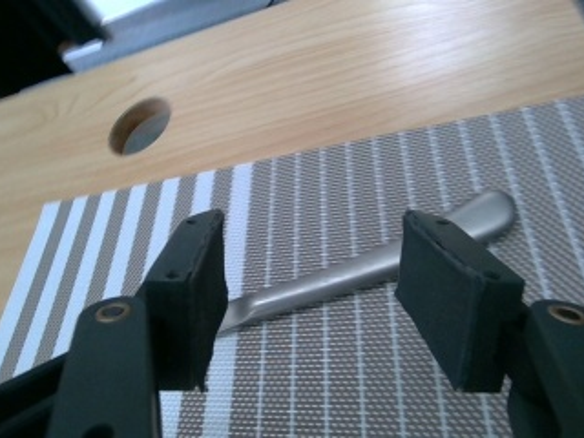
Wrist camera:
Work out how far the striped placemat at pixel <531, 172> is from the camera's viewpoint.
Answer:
~6.2 inches
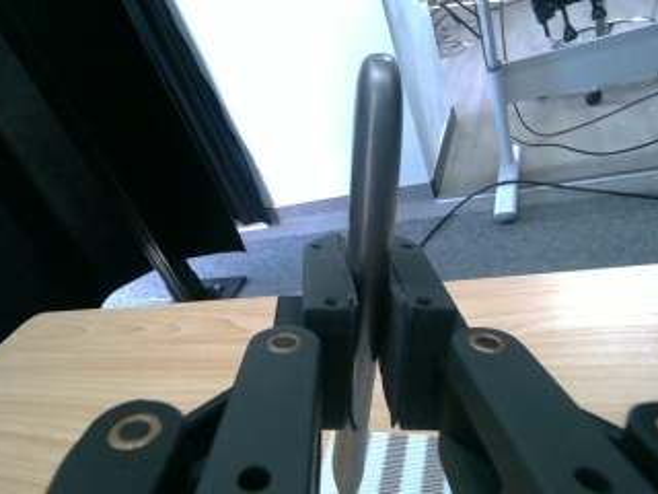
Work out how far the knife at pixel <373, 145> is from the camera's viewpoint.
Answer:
~3.2 inches
